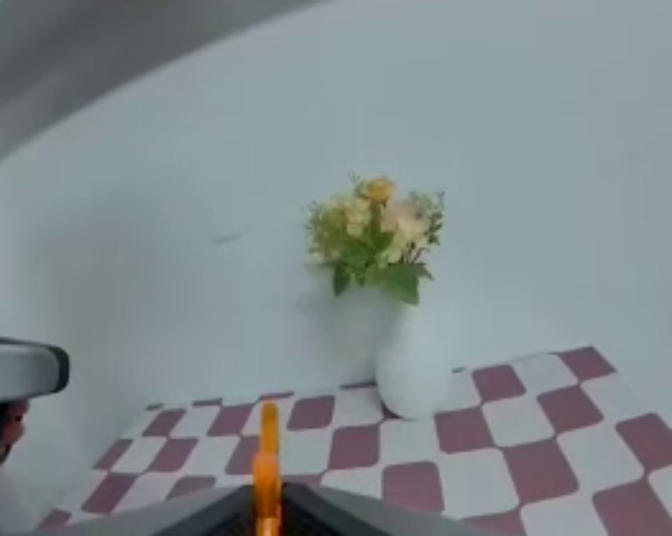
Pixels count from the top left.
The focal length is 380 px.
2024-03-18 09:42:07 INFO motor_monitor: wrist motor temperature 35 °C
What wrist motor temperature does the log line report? 35 °C
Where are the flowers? The flowers are in a white vase.
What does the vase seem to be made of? It looks like smooth white ceramic, though it could be plastic.
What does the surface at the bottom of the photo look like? It is a flat surface with a checkered pattern of white and dull purplish-red squares.
Compute the depth of the tablecloth @ (594, 470) in camera coordinates. Report lengths in centimeters. 33.3 centimeters
